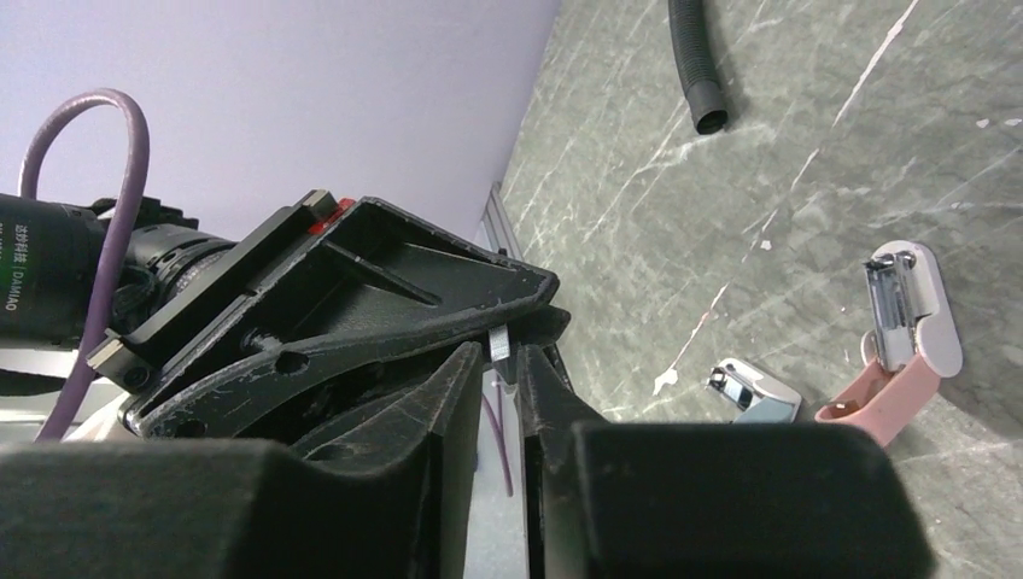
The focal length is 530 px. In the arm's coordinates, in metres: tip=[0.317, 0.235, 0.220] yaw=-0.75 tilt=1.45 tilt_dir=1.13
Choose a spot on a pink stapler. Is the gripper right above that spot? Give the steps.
Pink stapler: at (911, 349)
Where the gripper would land: (897, 390)
Error right in the picture: about -0.001 m
Error up in the picture: about 0.018 m
Picture right, in the arm's axes = (cos(yaw), sin(yaw)) = (cos(-0.75), sin(-0.75)) = (0.732, -0.682)
Picture up, in the arm's axes = (-sin(yaw), cos(yaw)) = (0.682, 0.732)
Move = error right * picture right + error up * picture up = -0.001 * (0.732, -0.682) + 0.018 * (0.682, 0.732) = (0.012, 0.014) m
Target = tip + move = (0.317, 0.235) + (0.012, 0.014) = (0.329, 0.249) m
Length of the move = sqrt(0.012^2 + 0.014^2) = 0.018 m
Lined up (within 0.02 m)? 0.018 < 0.02, so yes
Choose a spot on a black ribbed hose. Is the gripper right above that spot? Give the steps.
Black ribbed hose: at (697, 75)
Where the gripper would land: (897, 390)
Error right in the picture: about -0.090 m
Error up in the picture: about 0.242 m
Picture right, in the arm's axes = (cos(yaw), sin(yaw)) = (cos(-0.75), sin(-0.75)) = (0.732, -0.682)
Picture up, in the arm's axes = (-sin(yaw), cos(yaw)) = (0.682, 0.732)
Move = error right * picture right + error up * picture up = -0.090 * (0.732, -0.682) + 0.242 * (0.682, 0.732) = (0.099, 0.239) m
Target = tip + move = (0.317, 0.235) + (0.099, 0.239) = (0.416, 0.474) m
Length of the move = sqrt(0.099^2 + 0.239^2) = 0.259 m
Lined up (within 0.02 m)? 0.259 >= 0.02, so no
